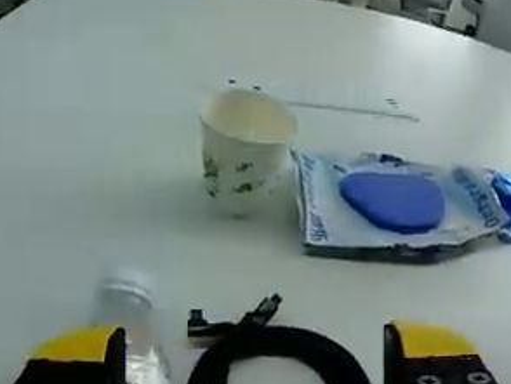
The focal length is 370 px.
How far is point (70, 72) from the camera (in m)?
0.431
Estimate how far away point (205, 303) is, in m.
0.227
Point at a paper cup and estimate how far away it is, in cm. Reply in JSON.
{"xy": [252, 119], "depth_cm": 28.1}
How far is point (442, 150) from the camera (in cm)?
42.1
